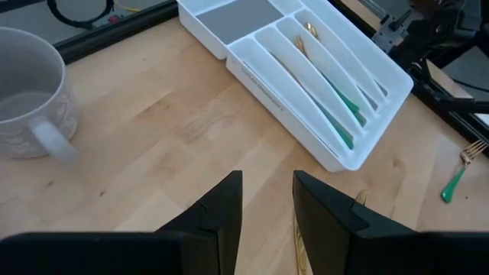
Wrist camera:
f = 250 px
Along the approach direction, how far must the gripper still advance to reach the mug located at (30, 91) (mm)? About 189 mm
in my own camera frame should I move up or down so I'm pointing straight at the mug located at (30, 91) Up
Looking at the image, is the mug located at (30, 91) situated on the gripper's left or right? Left
